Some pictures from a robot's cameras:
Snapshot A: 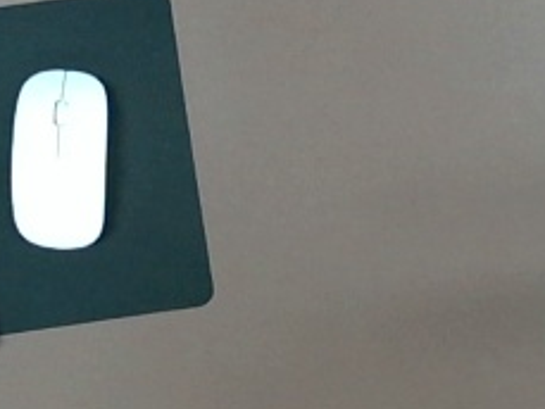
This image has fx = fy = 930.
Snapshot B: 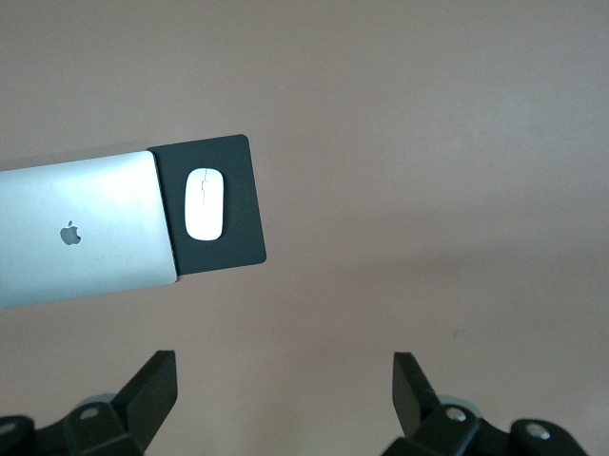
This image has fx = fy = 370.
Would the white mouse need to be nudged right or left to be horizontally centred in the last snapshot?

right

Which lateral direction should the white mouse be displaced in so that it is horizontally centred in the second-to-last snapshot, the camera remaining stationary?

right

